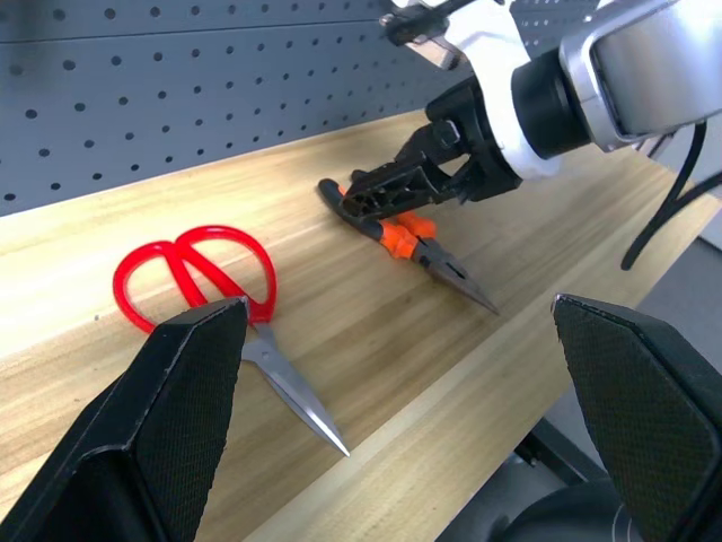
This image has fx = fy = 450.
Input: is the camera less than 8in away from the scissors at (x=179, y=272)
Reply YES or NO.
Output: NO
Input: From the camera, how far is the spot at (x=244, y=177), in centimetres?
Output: The depth is 34.4cm.
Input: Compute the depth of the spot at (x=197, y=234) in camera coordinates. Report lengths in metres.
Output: It's roughly 0.287m from the lens.
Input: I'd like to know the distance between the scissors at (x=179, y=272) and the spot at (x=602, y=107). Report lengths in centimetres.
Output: Roughly 23.1cm in a straight line.
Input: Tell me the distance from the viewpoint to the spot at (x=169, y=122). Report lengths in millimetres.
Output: 304mm.
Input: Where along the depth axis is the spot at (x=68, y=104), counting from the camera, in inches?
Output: It's about 10.0in away.
